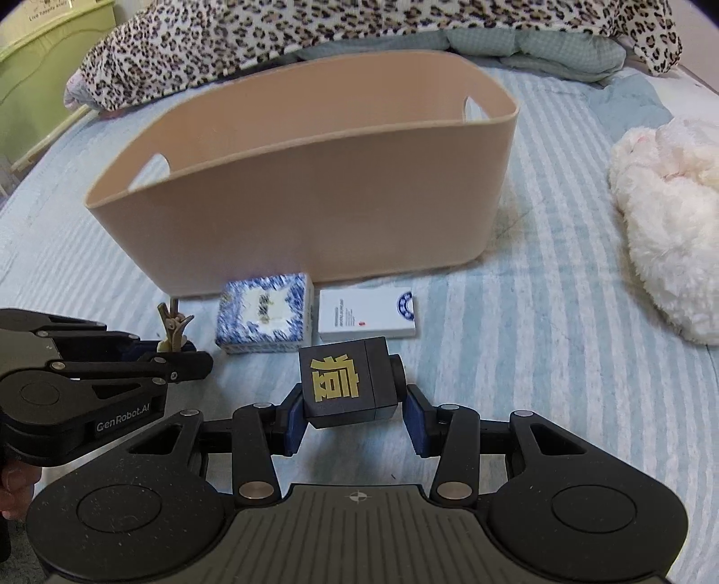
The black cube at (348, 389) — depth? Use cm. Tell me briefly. Somewhere near 12.2 centimeters.
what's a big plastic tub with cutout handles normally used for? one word storage
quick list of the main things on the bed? beige bin, small boxes, leopard-print fabric, fluffy white item
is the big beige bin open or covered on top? open, no lid
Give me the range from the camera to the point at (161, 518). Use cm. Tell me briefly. Roughly 4.3 centimeters from the viewpoint.
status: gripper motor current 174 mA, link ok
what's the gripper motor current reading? The gripper motor current is 174 mA.
